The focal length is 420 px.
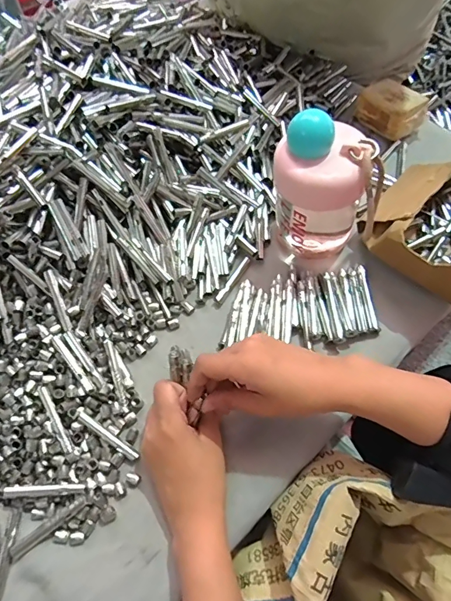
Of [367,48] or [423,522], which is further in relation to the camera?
[367,48]

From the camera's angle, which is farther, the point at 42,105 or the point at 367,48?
the point at 367,48

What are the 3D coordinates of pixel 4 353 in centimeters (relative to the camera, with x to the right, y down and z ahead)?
(-21.3, 5.2, 40.2)

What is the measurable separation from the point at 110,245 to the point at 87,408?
0.562 feet

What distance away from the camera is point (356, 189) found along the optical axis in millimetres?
380

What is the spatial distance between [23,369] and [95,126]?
0.270 m

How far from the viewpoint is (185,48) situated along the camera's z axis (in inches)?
23.16

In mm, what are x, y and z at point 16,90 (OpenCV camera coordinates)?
(-239, -241, 475)

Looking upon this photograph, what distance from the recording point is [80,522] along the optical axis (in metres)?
0.357

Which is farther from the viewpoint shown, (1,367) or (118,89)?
(118,89)

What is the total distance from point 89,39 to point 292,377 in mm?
478

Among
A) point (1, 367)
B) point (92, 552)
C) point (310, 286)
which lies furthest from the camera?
point (310, 286)

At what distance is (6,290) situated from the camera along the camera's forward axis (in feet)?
1.383

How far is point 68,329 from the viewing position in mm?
417

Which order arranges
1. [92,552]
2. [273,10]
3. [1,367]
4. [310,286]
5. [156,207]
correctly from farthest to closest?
[273,10], [156,207], [310,286], [1,367], [92,552]

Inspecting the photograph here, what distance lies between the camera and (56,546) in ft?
1.141

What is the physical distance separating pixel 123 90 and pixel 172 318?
0.940 feet

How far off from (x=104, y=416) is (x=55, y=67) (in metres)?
0.412

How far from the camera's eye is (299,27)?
0.583 m

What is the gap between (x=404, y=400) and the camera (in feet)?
1.054

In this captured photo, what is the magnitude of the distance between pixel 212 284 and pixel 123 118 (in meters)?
0.231

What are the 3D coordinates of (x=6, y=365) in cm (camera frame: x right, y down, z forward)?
(-20.7, 6.2, 39.4)

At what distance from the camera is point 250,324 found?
1.422 feet
